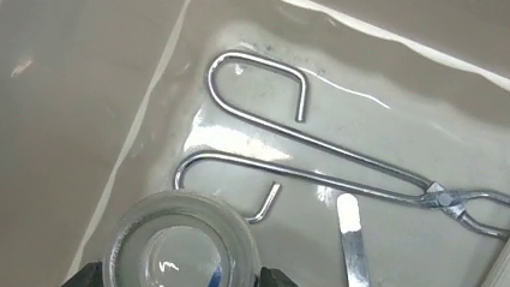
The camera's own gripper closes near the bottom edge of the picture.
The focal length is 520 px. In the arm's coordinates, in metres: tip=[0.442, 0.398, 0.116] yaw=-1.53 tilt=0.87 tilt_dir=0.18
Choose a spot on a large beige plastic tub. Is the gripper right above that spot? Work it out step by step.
Large beige plastic tub: pixel (495, 43)
Where the gripper would land: (182, 275)
Offset right in the image: about 0.119 m
Offset up in the image: about 0.089 m
Image right, in the arm's axes = (cos(yaw), sin(yaw)) = (cos(-1.53), sin(-1.53)) = (0.041, -0.999)
Image up, in the arm's axes = (-sin(yaw), cos(yaw)) = (0.999, 0.041)
Move = offset right * image right + offset up * image up = 0.119 * (0.041, -0.999) + 0.089 * (0.999, 0.041) = (0.094, -0.115) m
Goal = tip + move = (0.442, 0.398) + (0.094, -0.115) = (0.536, 0.283) m
Distance to move = sqrt(0.094^2 + (-0.115)^2) = 0.149 m
Lined up (within 0.02 m)? 0.149 >= 0.02, so no
